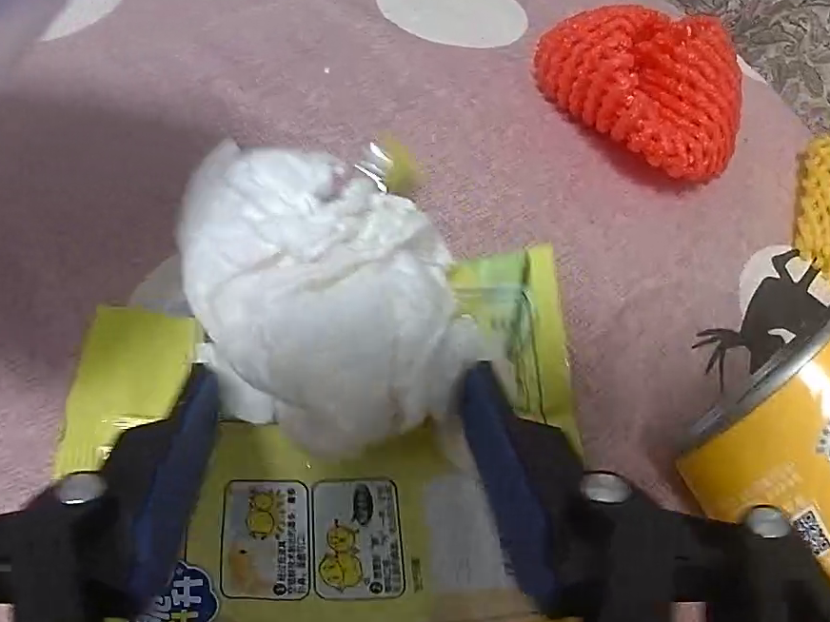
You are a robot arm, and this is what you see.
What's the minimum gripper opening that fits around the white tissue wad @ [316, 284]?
5.3 cm.

